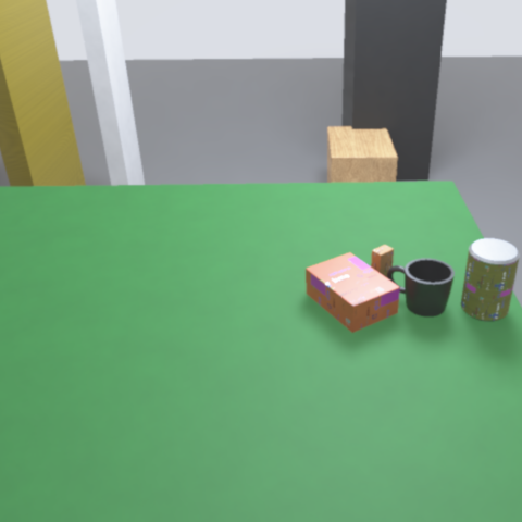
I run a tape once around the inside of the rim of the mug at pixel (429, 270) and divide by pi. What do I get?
67 mm

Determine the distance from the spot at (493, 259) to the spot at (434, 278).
122 mm

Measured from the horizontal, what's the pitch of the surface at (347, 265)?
0°

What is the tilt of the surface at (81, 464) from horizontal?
0°

